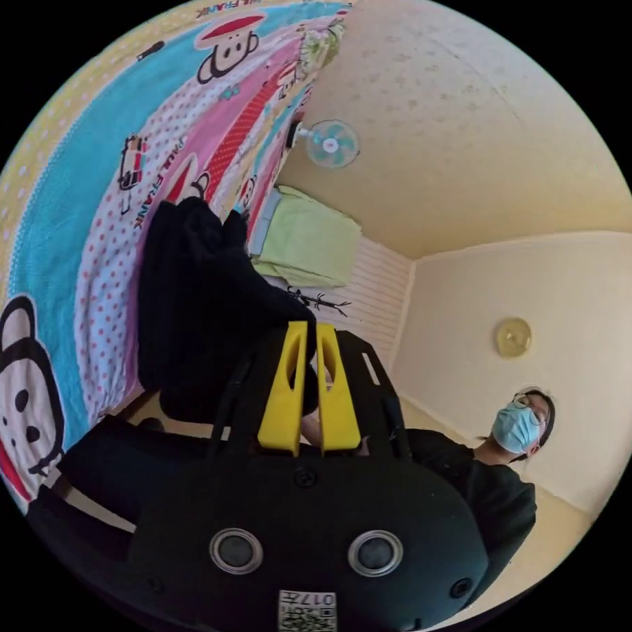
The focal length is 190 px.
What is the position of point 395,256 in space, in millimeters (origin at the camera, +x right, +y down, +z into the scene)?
(1323, -1003, 3008)

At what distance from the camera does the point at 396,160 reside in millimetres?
1237

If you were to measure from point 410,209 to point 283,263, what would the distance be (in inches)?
60.99

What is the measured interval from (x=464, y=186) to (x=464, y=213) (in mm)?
407

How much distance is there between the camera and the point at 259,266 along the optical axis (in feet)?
6.994

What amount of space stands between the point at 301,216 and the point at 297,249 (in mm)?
386

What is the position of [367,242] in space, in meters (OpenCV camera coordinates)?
(0.790, -1.149, 2.830)

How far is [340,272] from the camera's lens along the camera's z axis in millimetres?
2366

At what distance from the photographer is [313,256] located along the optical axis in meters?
2.192

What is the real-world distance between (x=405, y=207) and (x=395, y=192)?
27.5 cm

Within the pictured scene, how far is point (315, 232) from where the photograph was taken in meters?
2.144

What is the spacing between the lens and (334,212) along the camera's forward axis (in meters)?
2.219

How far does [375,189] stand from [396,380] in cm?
269.1

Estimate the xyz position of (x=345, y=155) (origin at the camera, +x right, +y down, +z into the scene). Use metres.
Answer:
(0.195, -1.078, 1.037)

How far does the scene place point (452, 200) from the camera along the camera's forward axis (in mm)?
1415

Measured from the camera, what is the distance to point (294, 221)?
2.025 meters

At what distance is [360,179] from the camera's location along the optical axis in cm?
162.2
